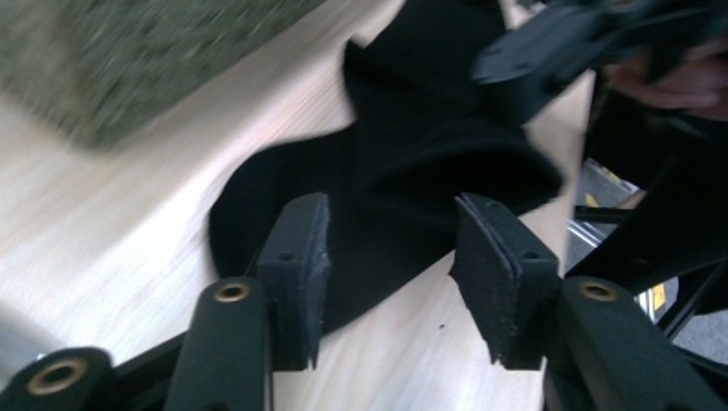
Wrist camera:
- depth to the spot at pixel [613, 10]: 12.6 cm.
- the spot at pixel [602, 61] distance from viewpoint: 13.2 cm.
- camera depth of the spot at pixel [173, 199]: 14.6 cm.
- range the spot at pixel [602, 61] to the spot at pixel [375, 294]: 11.4 cm.
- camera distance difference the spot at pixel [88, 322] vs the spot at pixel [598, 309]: 5.5 cm.
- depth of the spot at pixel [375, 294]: 15.6 cm.
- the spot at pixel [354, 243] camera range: 15.8 cm.
